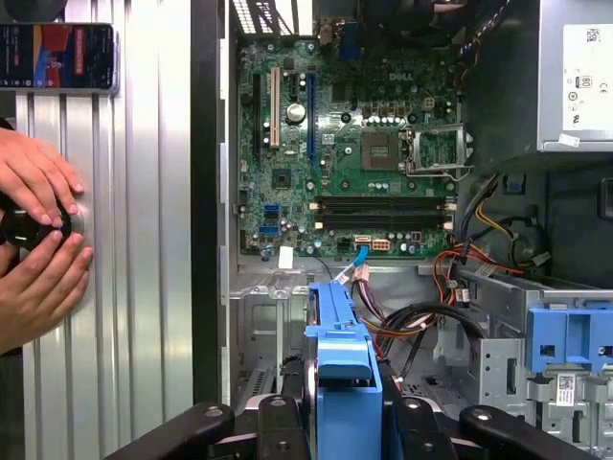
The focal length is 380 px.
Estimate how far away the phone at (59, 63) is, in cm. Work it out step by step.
Physical span: about 7.8 cm
Endpoints: (59, 23), (59, 92)
Span in the image = 92 - 23 = 69 px
Depth = focal length * physical span / span in the image = 380 * 7.8 / 69 = 43.0 cm
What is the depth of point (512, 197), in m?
0.432
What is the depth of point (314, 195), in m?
0.428
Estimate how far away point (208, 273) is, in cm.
27.8
